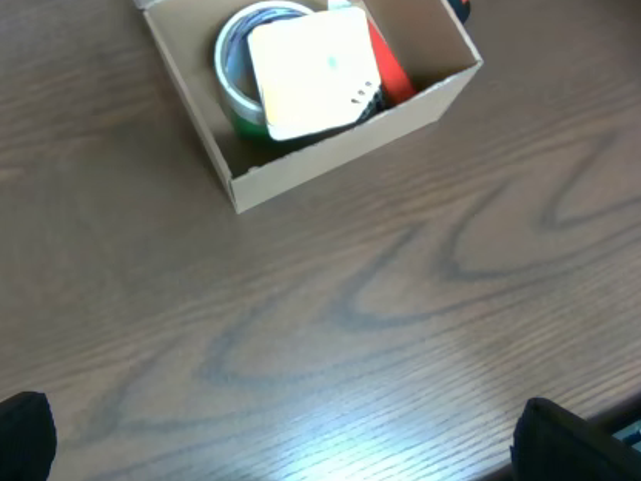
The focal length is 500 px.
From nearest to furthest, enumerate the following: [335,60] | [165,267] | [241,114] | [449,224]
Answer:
[335,60], [241,114], [165,267], [449,224]

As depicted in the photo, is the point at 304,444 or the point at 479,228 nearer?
the point at 304,444

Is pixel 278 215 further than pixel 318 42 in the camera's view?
Yes

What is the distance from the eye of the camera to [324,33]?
34.2 cm

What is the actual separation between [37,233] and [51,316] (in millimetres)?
70

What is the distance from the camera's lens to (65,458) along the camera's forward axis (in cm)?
36.6

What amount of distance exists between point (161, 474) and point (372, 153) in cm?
30.8

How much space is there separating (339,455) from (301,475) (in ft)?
0.11

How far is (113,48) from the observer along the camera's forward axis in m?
0.43

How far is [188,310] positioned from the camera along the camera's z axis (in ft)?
1.29

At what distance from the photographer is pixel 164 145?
416 millimetres

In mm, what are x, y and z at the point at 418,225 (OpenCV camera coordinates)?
(80, -12, 425)

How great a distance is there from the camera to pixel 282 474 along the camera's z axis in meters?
0.38

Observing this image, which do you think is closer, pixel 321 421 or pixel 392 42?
pixel 321 421

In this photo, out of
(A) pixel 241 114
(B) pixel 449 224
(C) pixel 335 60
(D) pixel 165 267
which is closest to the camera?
(C) pixel 335 60

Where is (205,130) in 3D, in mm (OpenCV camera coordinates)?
(-74, -71, 319)

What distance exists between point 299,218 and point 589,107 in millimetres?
276

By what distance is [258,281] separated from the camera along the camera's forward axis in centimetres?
40.4

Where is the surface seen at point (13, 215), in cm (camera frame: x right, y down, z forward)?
(-25.5, -2.1, 39.4)

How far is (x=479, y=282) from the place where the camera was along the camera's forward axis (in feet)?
1.38

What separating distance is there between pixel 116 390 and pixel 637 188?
1.528 feet

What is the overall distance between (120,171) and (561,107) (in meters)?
0.39

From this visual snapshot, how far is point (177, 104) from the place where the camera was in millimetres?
424
